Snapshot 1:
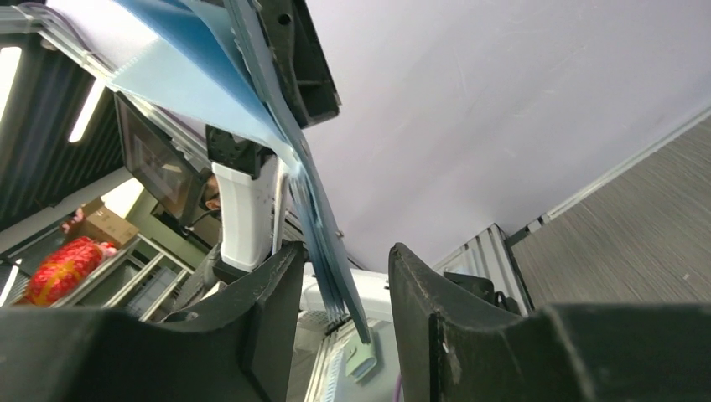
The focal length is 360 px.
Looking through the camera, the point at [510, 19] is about 0.6m away.
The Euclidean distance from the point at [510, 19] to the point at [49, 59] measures 3.3m.
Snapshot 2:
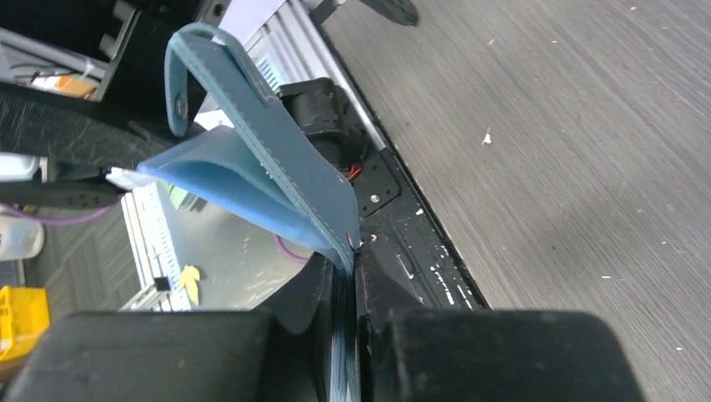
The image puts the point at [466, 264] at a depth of 0.4m.
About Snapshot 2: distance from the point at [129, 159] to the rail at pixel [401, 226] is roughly 0.4m
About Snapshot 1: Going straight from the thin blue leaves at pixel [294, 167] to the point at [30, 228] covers 4.9m.
